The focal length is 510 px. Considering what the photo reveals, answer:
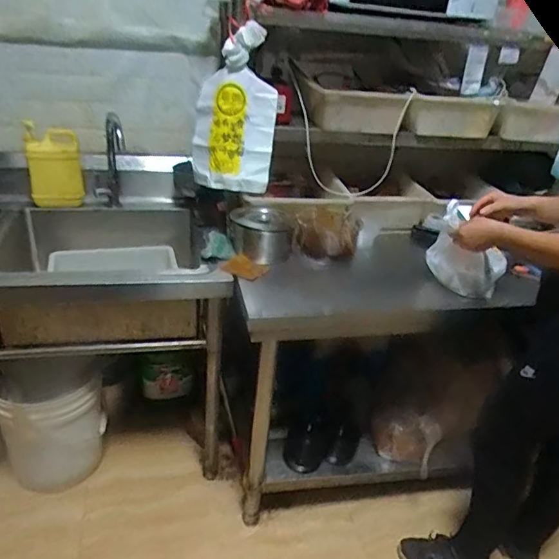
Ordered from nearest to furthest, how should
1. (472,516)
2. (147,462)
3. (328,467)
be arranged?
(472,516) < (328,467) < (147,462)

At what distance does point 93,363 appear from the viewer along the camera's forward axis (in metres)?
1.415

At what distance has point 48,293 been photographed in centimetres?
117.9

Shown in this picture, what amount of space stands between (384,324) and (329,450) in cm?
51.9

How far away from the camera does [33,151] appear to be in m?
1.411

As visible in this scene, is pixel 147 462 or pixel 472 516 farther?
pixel 147 462

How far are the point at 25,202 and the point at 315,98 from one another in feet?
2.937

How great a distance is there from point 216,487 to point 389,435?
0.578 m

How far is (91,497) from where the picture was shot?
5.142 feet

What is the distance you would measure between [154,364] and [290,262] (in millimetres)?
731

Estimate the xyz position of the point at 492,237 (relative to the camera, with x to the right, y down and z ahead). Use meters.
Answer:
(0.449, -0.087, 1.068)

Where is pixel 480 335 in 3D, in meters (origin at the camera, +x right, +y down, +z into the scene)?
(0.661, 0.185, 1.666)

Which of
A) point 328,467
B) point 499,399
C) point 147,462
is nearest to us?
point 499,399

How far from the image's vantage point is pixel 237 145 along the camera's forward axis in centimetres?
135.0

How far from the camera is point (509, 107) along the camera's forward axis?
4.861 feet

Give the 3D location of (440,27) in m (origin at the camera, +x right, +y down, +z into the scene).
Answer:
(0.445, -0.698, 1.405)

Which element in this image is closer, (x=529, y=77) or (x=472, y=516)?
(x=472, y=516)

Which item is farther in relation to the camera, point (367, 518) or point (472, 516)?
point (367, 518)

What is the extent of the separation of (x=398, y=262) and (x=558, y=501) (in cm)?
79.3

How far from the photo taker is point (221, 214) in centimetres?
146.5

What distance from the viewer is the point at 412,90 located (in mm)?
1444

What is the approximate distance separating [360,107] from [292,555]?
1293mm

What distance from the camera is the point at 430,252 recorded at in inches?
50.88
